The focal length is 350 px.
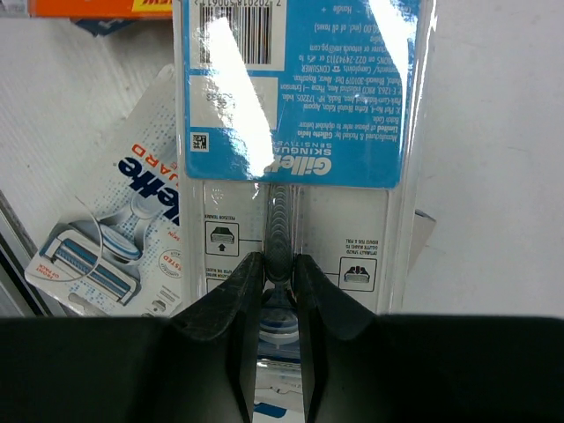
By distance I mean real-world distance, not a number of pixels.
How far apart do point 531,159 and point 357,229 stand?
0.218 m

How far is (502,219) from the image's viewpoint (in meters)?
0.285

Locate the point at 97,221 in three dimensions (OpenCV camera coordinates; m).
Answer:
(-0.128, 0.008, 0.242)

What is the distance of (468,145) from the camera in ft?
0.870

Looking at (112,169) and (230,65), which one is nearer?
(230,65)

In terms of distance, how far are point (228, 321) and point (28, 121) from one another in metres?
0.250

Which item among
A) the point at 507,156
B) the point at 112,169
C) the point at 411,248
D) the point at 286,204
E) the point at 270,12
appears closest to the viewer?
the point at 270,12

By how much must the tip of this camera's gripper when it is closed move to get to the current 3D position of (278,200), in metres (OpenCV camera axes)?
(0.002, -0.023, -0.012)

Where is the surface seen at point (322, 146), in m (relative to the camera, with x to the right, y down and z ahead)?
(0.015, -0.023, 0.123)

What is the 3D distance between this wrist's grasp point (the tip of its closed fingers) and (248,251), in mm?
11

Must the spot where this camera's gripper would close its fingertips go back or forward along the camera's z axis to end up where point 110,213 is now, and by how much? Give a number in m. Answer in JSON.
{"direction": "forward", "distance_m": 0.090}

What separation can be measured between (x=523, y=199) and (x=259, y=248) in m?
0.247

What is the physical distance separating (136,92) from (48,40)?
2.48 inches

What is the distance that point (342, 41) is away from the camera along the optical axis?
0.377 ft

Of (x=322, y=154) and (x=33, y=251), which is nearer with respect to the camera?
(x=322, y=154)

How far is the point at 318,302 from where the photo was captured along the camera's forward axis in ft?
0.287

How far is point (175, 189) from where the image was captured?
0.753ft

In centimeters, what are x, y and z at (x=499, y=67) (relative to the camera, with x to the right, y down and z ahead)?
(16.0, -10.4, 25.0)

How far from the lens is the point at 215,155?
128mm

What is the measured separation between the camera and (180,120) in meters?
0.128

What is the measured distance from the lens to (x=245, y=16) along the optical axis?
116 millimetres

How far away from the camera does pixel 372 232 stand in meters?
0.141

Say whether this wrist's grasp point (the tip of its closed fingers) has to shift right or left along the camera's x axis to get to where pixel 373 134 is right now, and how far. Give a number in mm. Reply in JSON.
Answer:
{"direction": "right", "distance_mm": 35}

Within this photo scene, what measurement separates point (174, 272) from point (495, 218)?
0.852 ft

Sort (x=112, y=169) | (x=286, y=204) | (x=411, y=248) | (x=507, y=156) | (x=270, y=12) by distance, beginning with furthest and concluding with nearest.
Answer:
(x=507, y=156)
(x=411, y=248)
(x=112, y=169)
(x=286, y=204)
(x=270, y=12)

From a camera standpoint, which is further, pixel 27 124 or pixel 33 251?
pixel 33 251

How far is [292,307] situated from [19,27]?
249 mm
